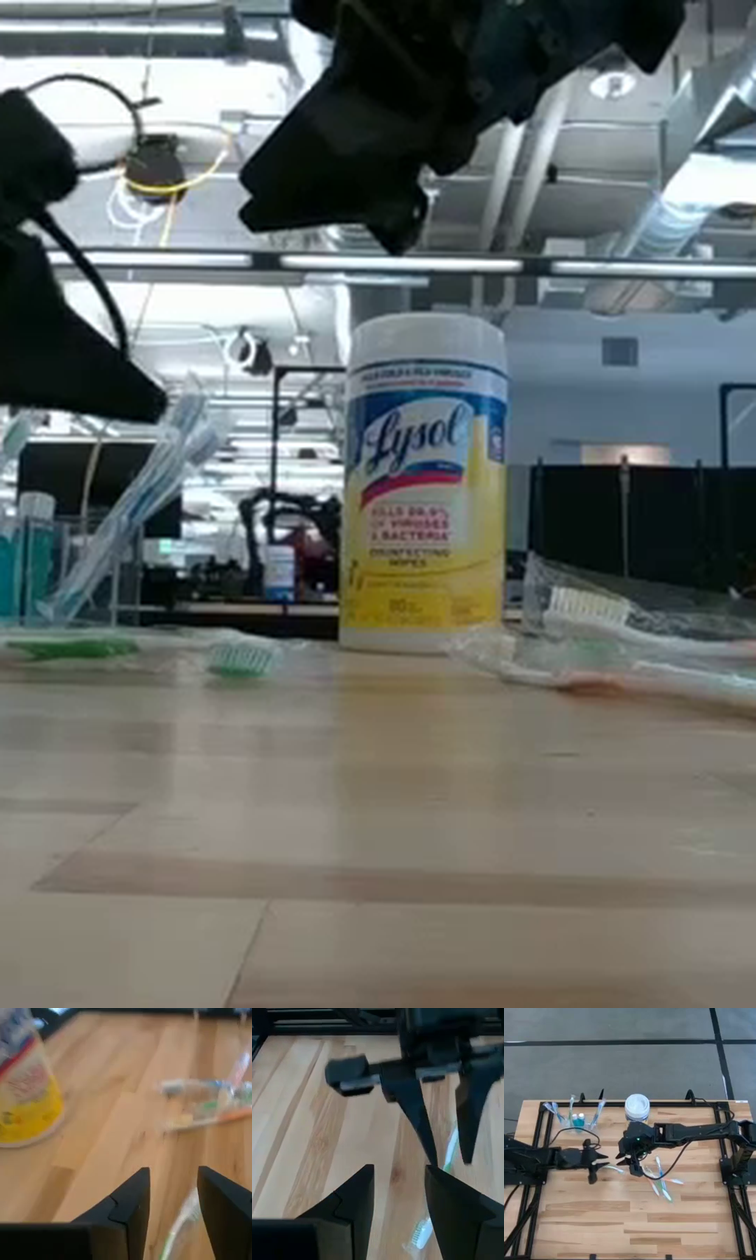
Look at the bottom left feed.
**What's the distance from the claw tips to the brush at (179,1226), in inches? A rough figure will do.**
4 in.

